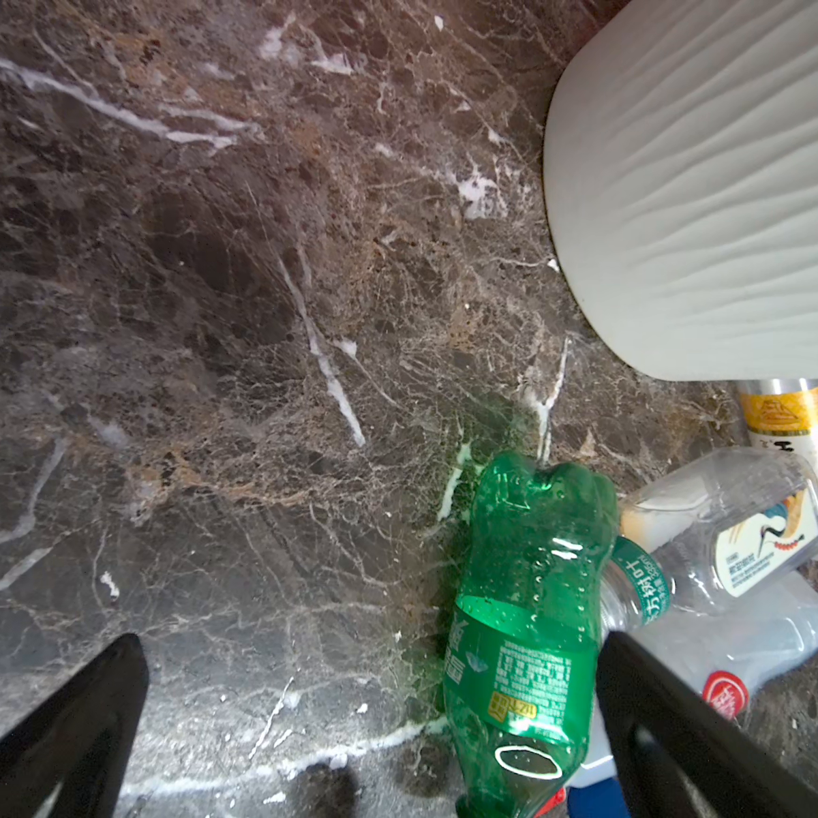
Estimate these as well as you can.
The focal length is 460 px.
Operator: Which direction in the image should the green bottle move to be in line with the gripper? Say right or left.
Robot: Left
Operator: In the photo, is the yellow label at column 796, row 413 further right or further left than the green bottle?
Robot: Right
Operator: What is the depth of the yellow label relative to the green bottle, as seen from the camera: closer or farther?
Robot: Farther
